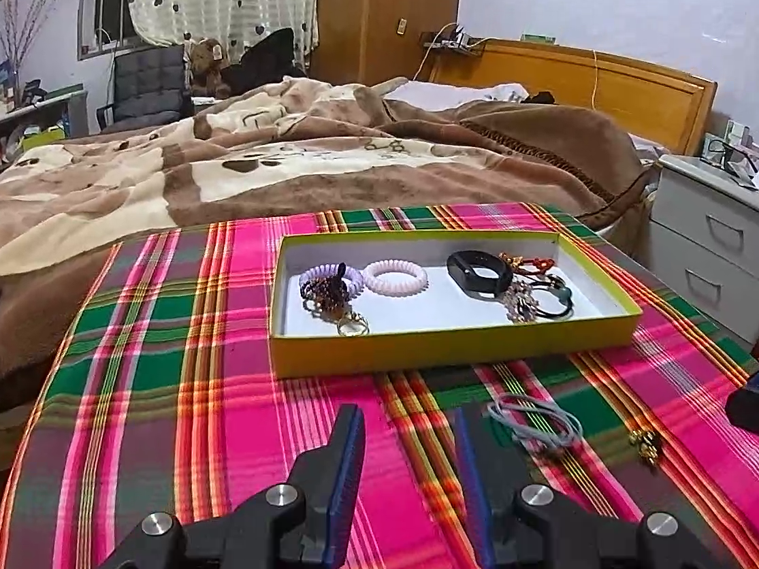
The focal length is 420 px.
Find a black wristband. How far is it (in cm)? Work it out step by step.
Position in the image: (461, 265)
Edge pixels: (447, 268), (512, 277)
Apparent size = √((512 − 447)² + (277 − 268)²) = 66 px
Actual size ≈ 5.8 cm
Depth = focal length × actual size ÷ apparent size = 420 × 5.8 ÷ 66 = 36.9 cm
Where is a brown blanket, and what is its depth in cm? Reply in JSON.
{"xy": [280, 136], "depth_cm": 104.1}
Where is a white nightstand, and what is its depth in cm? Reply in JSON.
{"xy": [722, 246], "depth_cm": 75.7}
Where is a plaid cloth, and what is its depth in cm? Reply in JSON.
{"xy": [163, 406], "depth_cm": 22.3}
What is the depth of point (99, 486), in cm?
16.6
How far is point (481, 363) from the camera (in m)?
0.29
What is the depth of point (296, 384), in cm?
25.6
